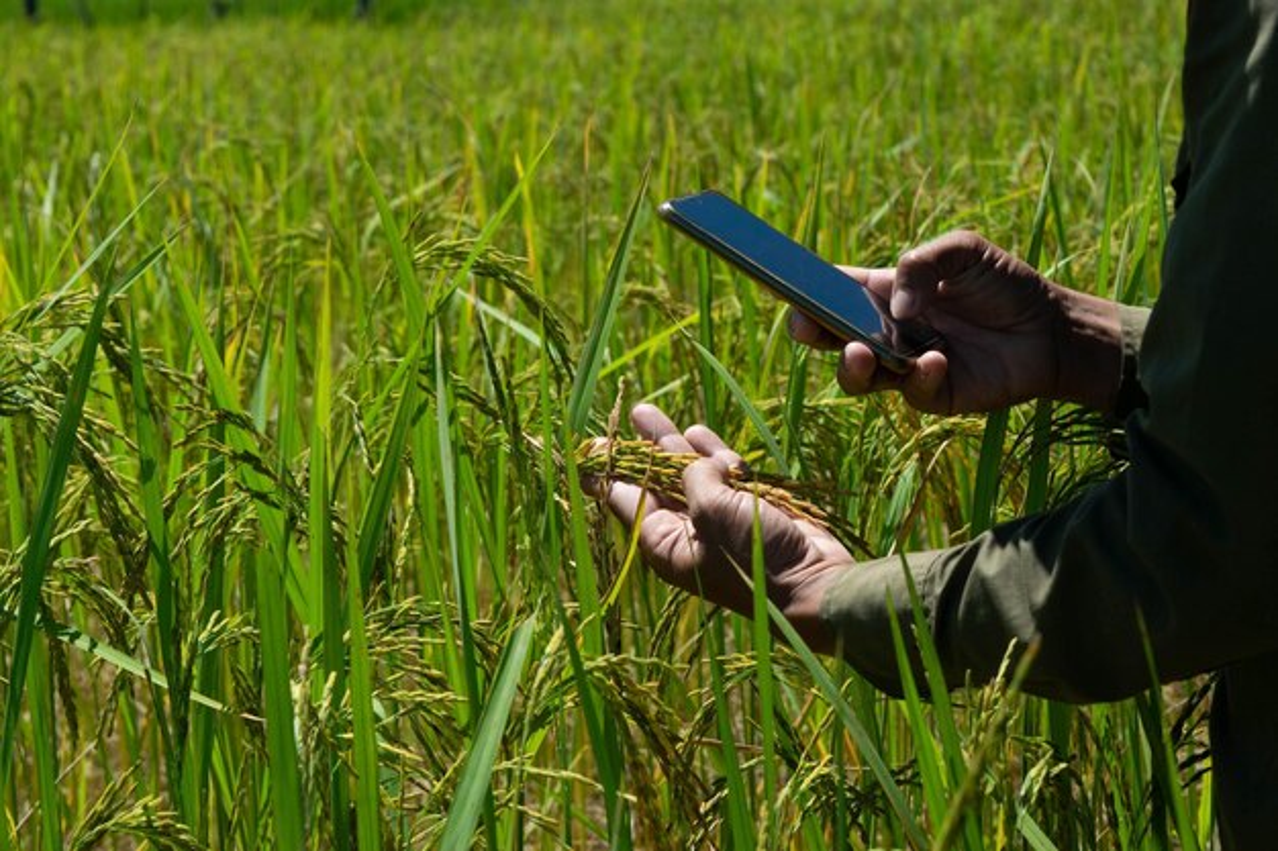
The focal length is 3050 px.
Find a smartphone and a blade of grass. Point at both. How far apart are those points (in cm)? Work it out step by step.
Smartphone: pixel (799, 278), depth ≈ 154.8 cm
Blade of grass: pixel (603, 321), depth ≈ 156.7 cm
Offset across the image ≈ 10.2 cm
Depth offset = 156.7 − 154.8 = 1.9 cm
Total distance = √(offset across the image² + depth offset²) = √(10.2² + 1.9²) = 10.4 cm
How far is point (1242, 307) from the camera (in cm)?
123.0
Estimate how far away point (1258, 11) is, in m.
1.243
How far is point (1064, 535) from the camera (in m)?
1.314
